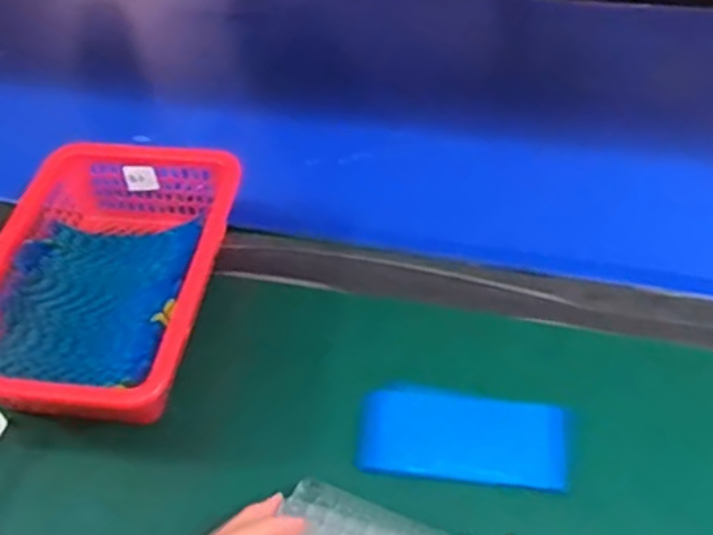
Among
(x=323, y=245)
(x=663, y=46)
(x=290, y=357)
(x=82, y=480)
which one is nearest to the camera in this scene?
(x=82, y=480)

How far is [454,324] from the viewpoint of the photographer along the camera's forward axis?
1.855ft

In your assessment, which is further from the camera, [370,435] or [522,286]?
[522,286]

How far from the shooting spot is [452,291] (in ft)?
1.93

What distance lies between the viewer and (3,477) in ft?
1.66

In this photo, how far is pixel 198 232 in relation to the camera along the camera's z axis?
0.55 metres

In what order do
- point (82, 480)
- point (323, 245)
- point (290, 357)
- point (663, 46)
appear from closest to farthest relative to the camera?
point (82, 480)
point (290, 357)
point (323, 245)
point (663, 46)

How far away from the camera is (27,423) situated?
0.53 m

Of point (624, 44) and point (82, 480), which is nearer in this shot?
point (82, 480)

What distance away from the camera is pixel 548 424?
50.8 cm

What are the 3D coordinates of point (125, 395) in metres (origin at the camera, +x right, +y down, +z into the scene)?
(-0.133, 0.074, 0.469)

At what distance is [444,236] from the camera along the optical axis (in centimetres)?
63.4

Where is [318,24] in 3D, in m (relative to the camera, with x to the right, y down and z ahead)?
(-0.037, -0.234, 0.792)

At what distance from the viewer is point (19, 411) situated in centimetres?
52.5

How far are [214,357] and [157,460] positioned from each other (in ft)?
0.28

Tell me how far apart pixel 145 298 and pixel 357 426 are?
0.16 m

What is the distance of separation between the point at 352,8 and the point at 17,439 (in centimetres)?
50.6

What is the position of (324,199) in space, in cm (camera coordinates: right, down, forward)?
(-2.5, -5.3, 63.8)

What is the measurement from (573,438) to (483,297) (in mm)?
122

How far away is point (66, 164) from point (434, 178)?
28.8cm

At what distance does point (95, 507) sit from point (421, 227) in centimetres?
31.1

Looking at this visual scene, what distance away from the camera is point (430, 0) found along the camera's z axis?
812mm

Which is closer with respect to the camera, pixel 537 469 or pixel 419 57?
pixel 537 469
